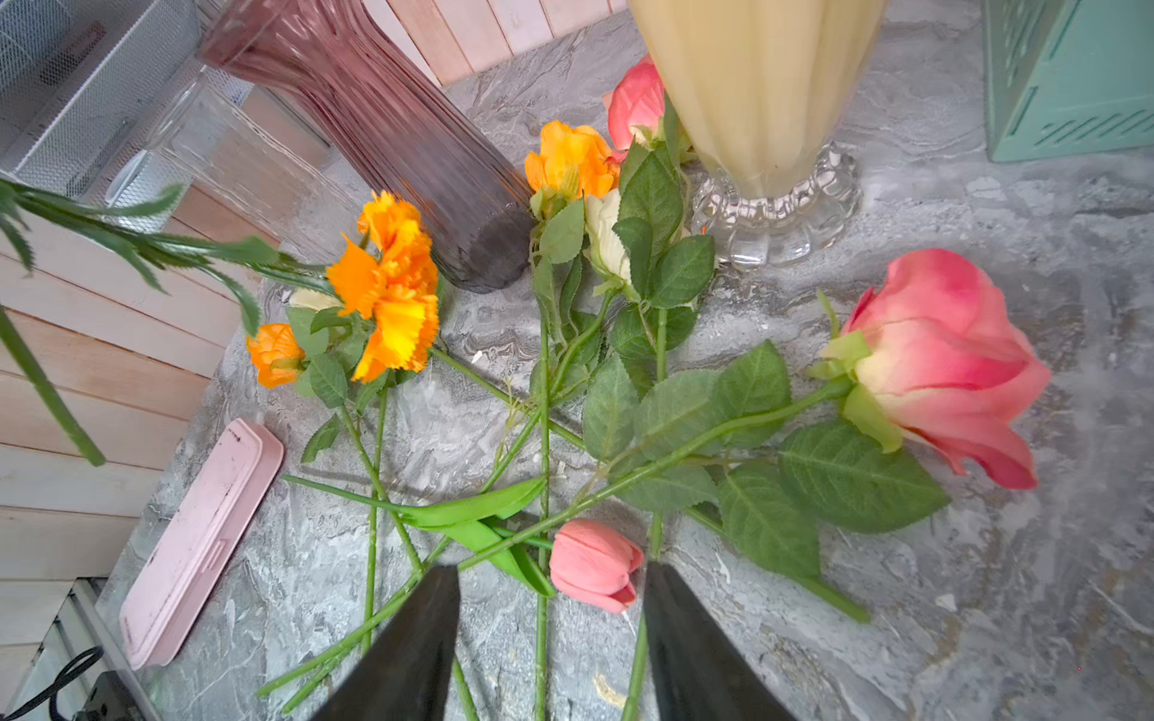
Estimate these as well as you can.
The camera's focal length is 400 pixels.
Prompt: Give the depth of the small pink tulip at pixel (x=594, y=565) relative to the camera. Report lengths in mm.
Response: Roughly 198mm from the viewpoint.

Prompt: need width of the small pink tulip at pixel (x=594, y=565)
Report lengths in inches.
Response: About 1.6in, judging by the image.

